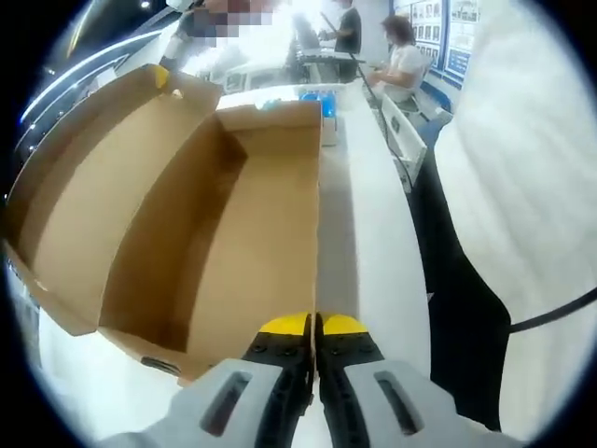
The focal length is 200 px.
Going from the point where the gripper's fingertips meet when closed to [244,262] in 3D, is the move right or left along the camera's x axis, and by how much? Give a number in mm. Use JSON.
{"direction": "left", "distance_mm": 60}

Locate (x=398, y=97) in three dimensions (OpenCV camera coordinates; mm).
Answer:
(854, -1224, 1426)

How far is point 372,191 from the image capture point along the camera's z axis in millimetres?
235

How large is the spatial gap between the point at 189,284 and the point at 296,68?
93.5 centimetres

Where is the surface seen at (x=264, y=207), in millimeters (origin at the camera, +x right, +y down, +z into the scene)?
(-50, -22, 221)

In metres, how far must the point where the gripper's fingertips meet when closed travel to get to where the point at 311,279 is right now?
0.050

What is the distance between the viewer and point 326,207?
8.83 inches

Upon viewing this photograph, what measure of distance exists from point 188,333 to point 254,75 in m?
2.365

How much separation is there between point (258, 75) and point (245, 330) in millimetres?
2373

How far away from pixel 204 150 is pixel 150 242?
13.6 centimetres

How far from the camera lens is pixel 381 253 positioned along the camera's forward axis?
7.33 inches

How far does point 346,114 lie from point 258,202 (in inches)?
11.96

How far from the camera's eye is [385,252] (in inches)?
7.34

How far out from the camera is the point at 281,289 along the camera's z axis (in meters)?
0.169

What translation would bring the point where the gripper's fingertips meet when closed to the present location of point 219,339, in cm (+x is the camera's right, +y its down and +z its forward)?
(-7.5, 4.8, 1.5)

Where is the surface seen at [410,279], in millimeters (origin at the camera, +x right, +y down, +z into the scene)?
(99, 51, 167)

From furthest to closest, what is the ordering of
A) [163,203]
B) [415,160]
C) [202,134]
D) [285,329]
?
1. [415,160]
2. [202,134]
3. [163,203]
4. [285,329]

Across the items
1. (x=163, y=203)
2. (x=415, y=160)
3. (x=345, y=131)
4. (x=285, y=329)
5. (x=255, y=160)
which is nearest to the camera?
(x=285, y=329)

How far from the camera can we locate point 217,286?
170mm

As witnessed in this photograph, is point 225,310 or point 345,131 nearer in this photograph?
point 225,310

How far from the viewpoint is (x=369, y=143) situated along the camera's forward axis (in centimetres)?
30.4

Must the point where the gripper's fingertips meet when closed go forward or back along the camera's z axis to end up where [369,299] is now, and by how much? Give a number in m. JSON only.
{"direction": "forward", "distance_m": 0.036}

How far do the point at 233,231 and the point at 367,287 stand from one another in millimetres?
147

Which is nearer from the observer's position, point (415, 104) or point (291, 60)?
point (291, 60)

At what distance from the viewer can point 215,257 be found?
0.611 feet

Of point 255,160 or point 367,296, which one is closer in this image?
point 367,296

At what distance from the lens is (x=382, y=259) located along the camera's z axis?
182mm
